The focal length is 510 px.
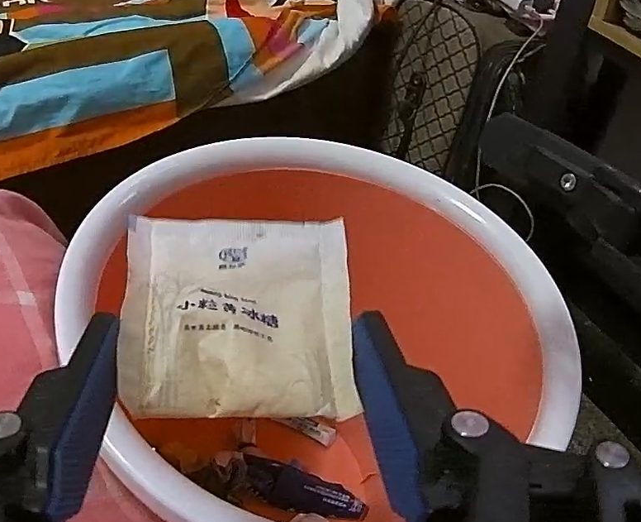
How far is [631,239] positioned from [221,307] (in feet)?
0.328

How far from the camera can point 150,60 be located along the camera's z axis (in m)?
0.516

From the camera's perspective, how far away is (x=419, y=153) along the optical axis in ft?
2.474

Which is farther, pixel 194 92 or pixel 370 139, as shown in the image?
pixel 370 139

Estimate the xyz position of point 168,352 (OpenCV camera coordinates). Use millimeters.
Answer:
(-37, 24, 122)

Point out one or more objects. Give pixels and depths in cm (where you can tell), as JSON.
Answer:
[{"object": "orange bucket", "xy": [306, 158], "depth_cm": 34.0}, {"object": "cream sachet", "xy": [240, 319], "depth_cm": 12.8}, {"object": "bed", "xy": [9, 38]}]

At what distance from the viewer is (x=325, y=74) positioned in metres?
0.644

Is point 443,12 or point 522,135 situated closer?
point 522,135

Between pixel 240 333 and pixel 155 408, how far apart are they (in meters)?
0.029

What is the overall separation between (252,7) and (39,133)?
1.499 ft

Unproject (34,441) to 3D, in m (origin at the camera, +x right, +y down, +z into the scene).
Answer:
(-0.044, 0.031, 0.069)

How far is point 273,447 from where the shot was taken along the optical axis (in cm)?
46.8

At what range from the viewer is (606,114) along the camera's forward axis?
1.970 ft

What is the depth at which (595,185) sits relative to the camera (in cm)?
11.9

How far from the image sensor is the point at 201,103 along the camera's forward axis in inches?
21.95

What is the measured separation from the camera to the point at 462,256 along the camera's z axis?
33.3cm

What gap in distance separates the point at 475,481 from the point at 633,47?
57.9 centimetres

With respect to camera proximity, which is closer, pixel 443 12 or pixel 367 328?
pixel 367 328
